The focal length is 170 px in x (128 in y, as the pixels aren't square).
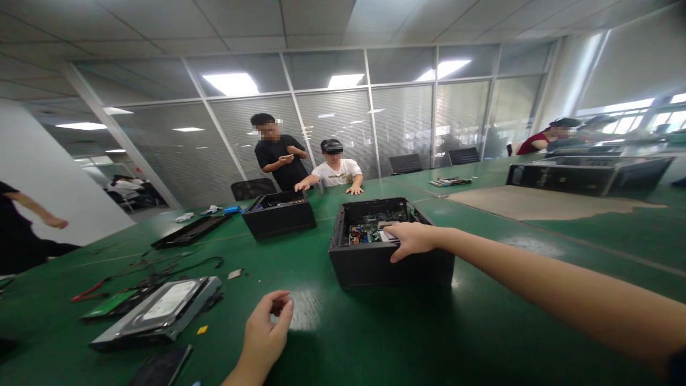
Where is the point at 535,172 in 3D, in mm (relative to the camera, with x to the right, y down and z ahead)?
(1100, -199, 967)

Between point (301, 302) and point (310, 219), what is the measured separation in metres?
0.445

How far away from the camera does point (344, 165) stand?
65.74 inches

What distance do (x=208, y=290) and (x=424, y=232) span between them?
601 millimetres

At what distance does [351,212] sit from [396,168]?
1.962 m

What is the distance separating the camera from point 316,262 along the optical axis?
0.570 meters

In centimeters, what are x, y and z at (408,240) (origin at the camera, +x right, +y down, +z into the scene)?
(12.3, 10.9, 32.9)

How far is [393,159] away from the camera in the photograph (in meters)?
2.446

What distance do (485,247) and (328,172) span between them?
4.976 ft

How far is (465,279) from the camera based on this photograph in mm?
407

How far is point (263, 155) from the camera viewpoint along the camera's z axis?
168.5 cm

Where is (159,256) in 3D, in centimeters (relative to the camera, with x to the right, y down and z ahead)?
(-81.8, 33.7, 73.2)

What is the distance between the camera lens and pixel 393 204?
69.1 centimetres

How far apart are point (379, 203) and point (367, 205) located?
0.051 metres

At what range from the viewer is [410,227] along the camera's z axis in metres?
0.344

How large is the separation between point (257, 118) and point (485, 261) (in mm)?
1856

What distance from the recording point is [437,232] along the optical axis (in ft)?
0.994

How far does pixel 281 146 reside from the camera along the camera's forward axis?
171.2 centimetres
